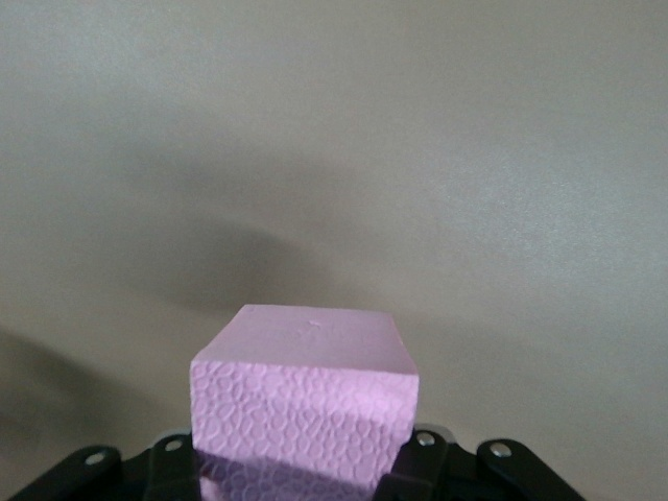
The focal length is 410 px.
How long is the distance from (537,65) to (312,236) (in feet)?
0.607

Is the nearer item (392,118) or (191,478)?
(191,478)

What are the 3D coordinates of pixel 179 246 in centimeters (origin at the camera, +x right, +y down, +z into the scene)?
(-11.7, -0.4, 29.9)

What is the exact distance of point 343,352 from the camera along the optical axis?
4.64 inches

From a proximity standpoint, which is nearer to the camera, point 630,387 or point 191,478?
point 191,478

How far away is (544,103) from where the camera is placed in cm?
26.1

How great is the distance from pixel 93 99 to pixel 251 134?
0.387ft

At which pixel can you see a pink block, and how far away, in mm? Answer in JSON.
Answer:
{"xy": [307, 401], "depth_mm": 108}

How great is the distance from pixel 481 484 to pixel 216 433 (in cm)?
7.1

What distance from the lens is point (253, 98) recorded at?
0.277 meters

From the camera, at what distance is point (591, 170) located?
26.5cm

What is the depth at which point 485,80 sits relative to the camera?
26.2 cm

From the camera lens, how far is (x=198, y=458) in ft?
0.367

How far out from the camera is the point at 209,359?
0.107m

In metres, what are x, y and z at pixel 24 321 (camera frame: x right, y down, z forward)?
(-0.250, 0.056, 0.320)

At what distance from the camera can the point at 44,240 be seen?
1.009ft

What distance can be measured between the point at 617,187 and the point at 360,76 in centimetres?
18.5

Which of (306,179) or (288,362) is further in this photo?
(306,179)
